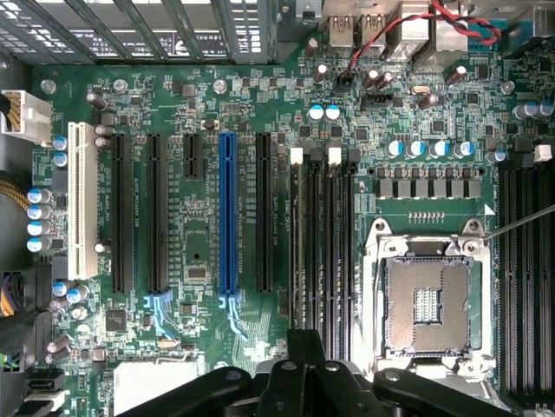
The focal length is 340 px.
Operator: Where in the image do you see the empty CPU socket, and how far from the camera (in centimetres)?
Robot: <431, 300>, 20.1 centimetres
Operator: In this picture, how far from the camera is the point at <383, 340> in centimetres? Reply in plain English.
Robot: About 20.0 centimetres from the camera.
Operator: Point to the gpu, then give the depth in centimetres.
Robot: The camera can't see the gpu from here.
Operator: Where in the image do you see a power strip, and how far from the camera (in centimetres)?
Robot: There isn't a power strip in this view.
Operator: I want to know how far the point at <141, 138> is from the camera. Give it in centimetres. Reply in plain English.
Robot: I'd say 20.0 centimetres.
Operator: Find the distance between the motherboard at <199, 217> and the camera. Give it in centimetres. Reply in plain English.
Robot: Around 20.1 centimetres.
